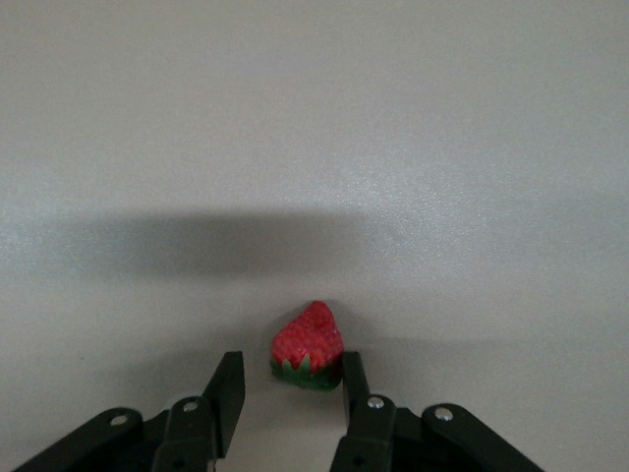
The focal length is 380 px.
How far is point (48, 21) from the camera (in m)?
0.164
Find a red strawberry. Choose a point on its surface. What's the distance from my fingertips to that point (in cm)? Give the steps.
Where the fingertips would meet: pixel (291, 376), depth ≈ 16.4 cm
Red strawberry: pixel (307, 349), depth ≈ 14.5 cm
Forward = object depth − fingertip depth = 14.5 − 16.4 = -1.9 cm
Right of the fingertips ≈ 0.7 cm
Down from the fingertips ≈ -1.7 cm
Total distance = √(forward² + right² + down²) = √((-1.9)² + 0.7² + (-1.7)²) = 2.6 cm
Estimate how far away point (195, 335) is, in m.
0.167
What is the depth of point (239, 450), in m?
0.169
